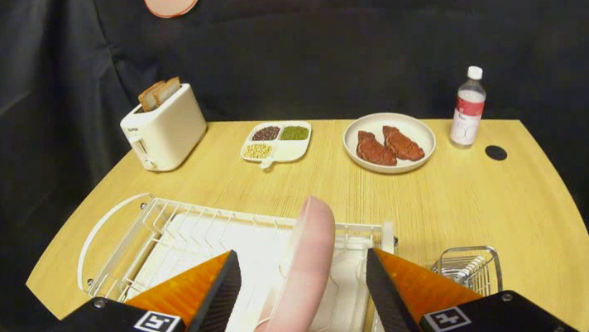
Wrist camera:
which is nearer, the white toaster at (164,127) or the small bottle at (468,108) Answer: The small bottle.
The spot at (338,74) vs the spot at (261,119), which is nearer the lens? Answer: The spot at (338,74).
If you stretched a string from the white toaster at (164,127) straight to the spot at (261,119), how long would it be in metres? Answer: 0.355 m.
